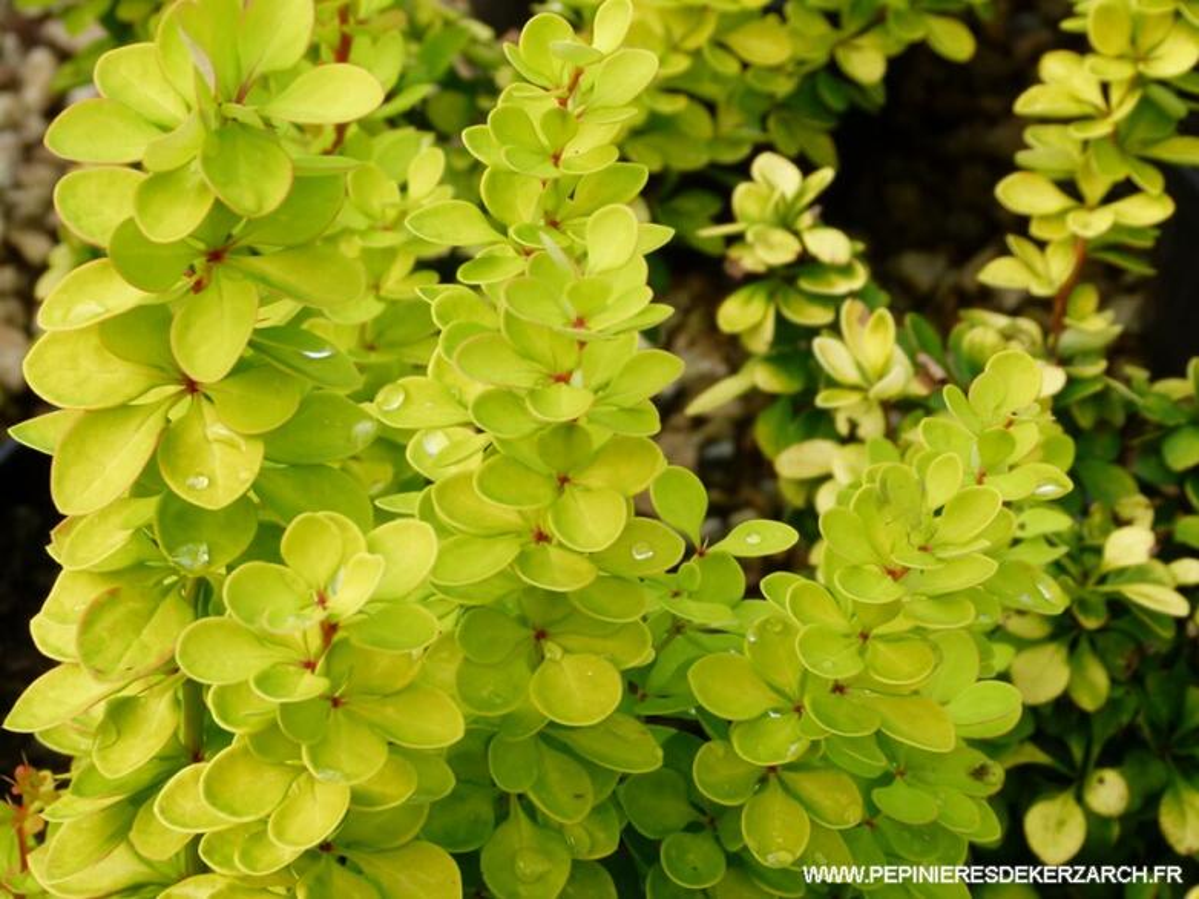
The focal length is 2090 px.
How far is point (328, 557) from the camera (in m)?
0.271
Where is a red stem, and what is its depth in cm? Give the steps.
Pixel: (1066, 293)
Endpoints: (1054, 356), (1083, 238)
Apparent size = √((1083 - 1054)² + (356 - 238)²) = 122 px
Actual size ≈ 2.7 cm
Distance = focal length · actual size / apparent size = 2090 · 2.7 / 122 = 46.3 cm
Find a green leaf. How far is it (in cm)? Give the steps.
Pixel: (85, 372)
Endpoints: (25, 359), (163, 382)
Apparent size = √((163 - 25)² + (382 - 359)²) = 140 px
Actual size ≈ 1.8 cm
Distance = focal length · actual size / apparent size = 2090 · 1.8 / 140 = 26.9 cm
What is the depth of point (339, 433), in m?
0.290
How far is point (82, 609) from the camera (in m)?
0.287
